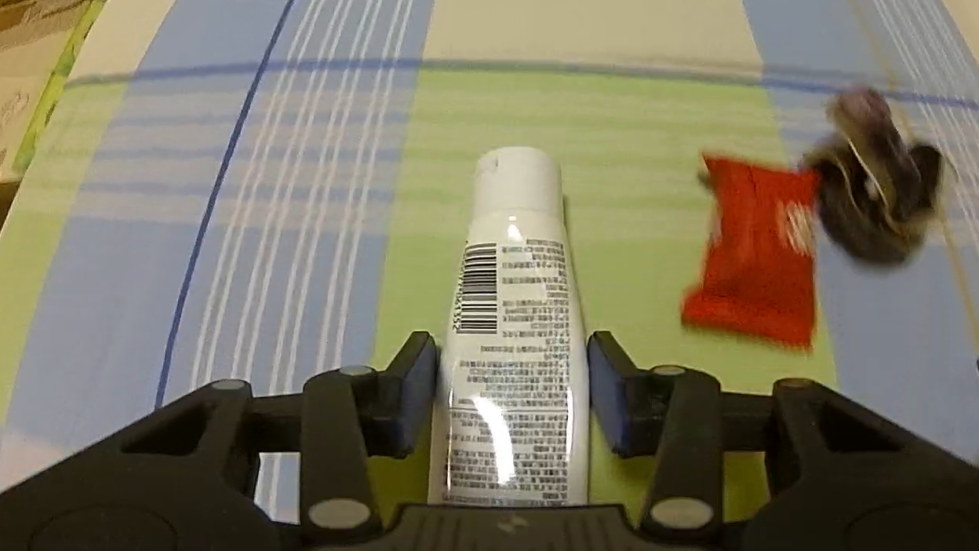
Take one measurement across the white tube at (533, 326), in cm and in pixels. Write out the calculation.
Real size ≈ 3.5 cm
Opposite edges: (450, 324), (583, 328)
Size in the image = √((583 − 450)² + (328 − 324)²) = 133 px
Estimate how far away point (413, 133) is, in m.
0.217
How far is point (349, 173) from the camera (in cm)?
20.8
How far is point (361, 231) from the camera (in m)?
0.195
